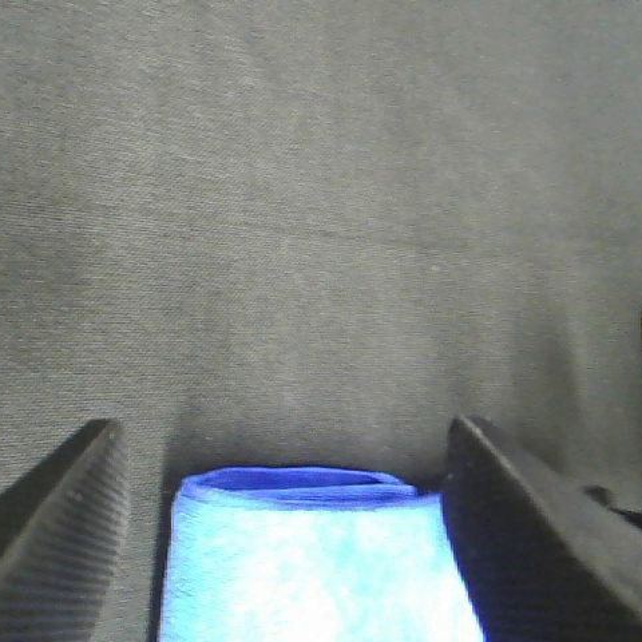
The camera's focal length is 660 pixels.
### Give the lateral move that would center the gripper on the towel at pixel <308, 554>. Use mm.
11 mm to the right.

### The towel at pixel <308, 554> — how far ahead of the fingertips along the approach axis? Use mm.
About 109 mm.

